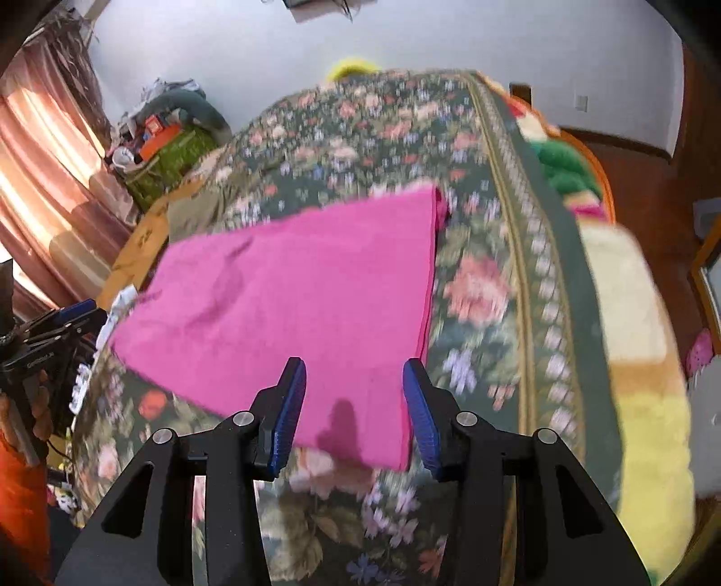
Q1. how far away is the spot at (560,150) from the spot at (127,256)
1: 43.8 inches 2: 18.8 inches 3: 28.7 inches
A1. 1: 43.8 inches

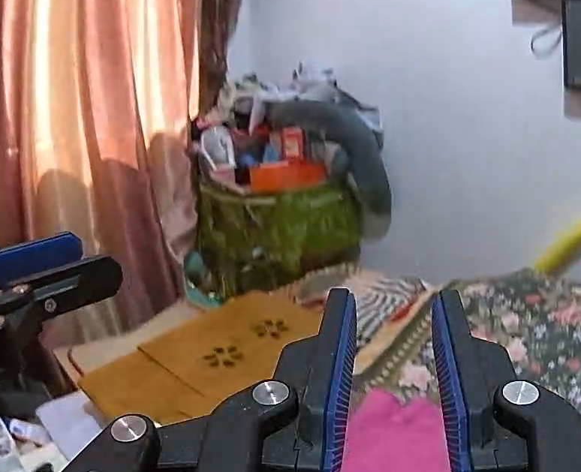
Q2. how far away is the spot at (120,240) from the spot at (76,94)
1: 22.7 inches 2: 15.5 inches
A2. 1: 22.7 inches

